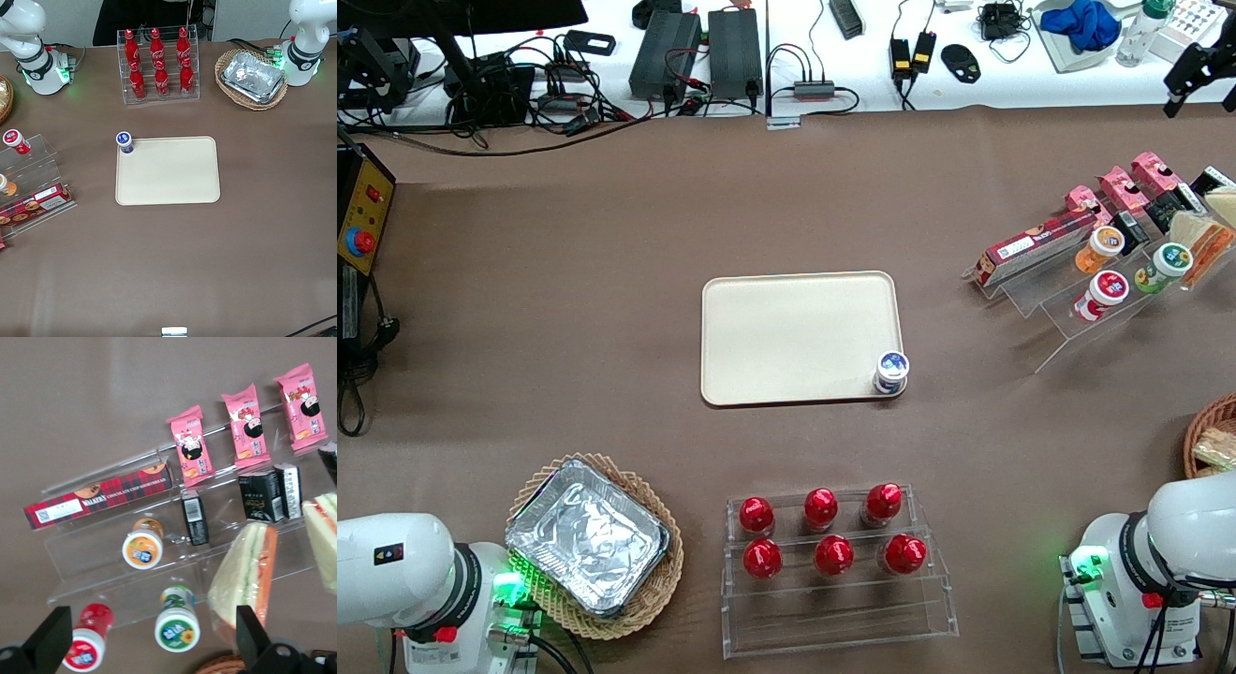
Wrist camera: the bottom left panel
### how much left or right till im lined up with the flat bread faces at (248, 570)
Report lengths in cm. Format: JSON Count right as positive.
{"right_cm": 10.2}

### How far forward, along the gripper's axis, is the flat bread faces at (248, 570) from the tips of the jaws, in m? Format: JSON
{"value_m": 0.194}

